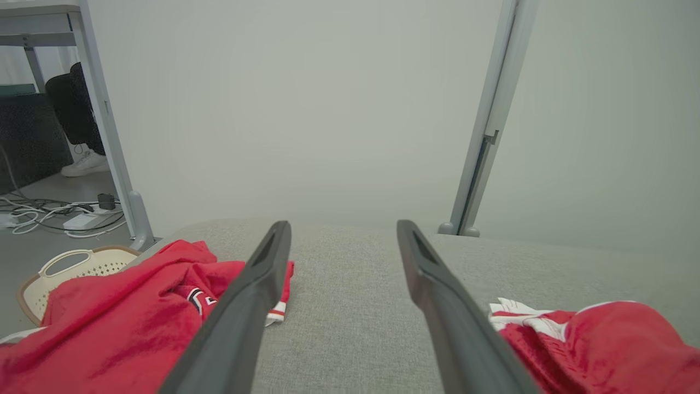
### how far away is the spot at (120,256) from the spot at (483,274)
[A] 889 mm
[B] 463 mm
A

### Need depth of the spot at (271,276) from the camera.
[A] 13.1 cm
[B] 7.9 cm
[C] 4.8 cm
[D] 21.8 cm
B

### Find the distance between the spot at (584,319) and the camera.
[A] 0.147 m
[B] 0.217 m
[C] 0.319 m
B

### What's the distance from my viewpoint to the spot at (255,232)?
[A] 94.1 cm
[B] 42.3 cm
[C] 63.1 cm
B

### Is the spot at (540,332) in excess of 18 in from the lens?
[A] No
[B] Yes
A

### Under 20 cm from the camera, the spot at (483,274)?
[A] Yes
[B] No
B

